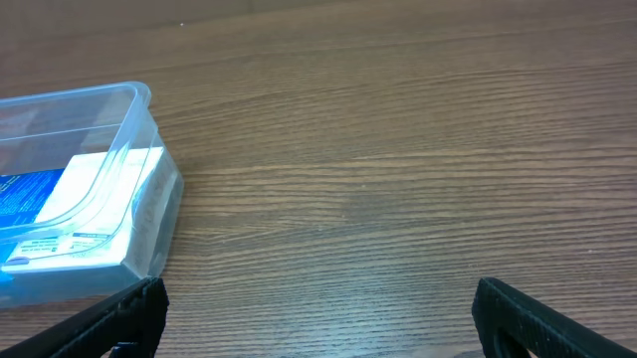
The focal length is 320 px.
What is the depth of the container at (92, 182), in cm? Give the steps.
Real span ~ 15.5 cm
Edges: (91, 88), (91, 294)
Span in pixels = 294 - 88 = 206 px
Distance = focal length * real span / span in pixels = 320 * 15.5 / 206 = 24.1 cm
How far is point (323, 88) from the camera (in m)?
0.38
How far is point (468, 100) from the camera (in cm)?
33.6
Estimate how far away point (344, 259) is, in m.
0.23
